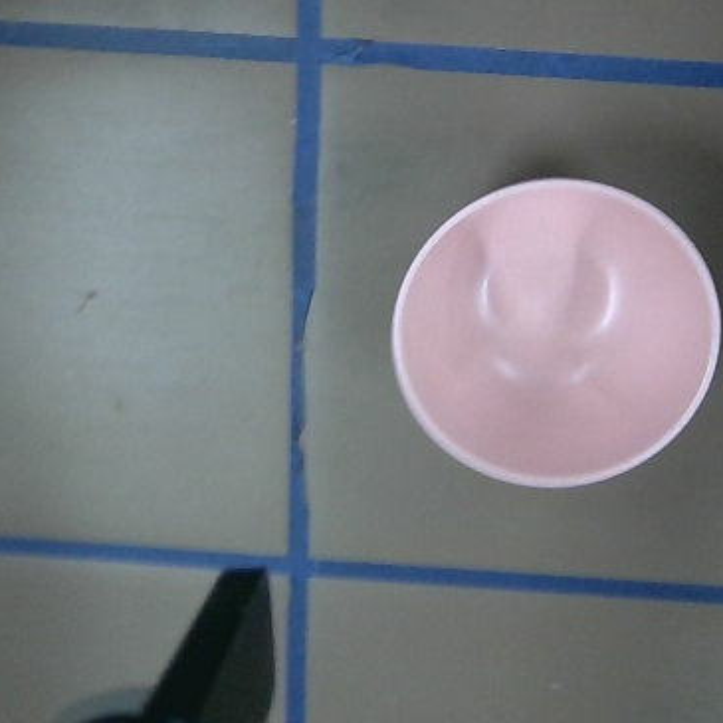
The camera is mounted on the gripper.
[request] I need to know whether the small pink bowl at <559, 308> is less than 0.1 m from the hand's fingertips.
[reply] no
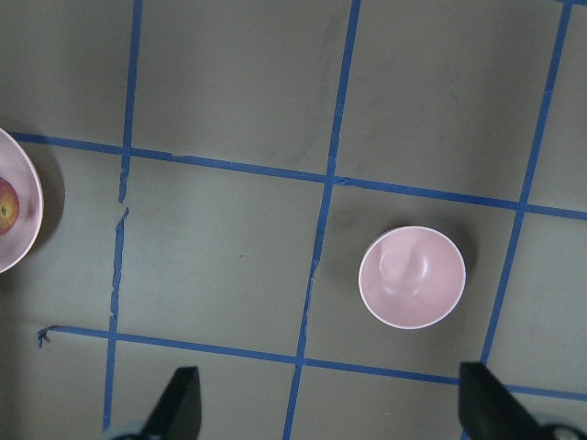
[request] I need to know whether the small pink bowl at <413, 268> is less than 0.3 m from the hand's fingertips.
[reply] no
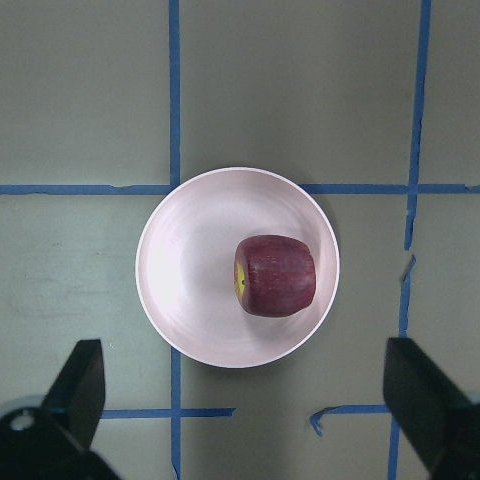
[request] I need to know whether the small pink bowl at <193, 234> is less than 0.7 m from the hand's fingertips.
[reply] yes
